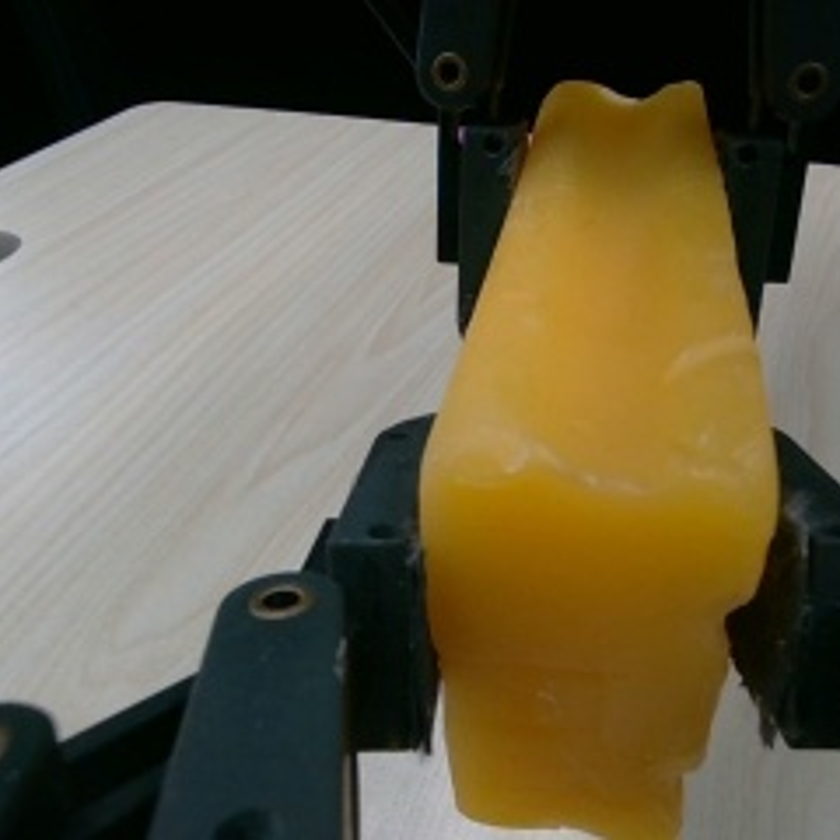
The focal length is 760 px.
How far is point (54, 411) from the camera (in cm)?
30.9
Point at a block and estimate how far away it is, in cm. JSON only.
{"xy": [596, 435], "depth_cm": 7.0}
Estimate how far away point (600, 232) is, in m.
0.094
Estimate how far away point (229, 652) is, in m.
0.062
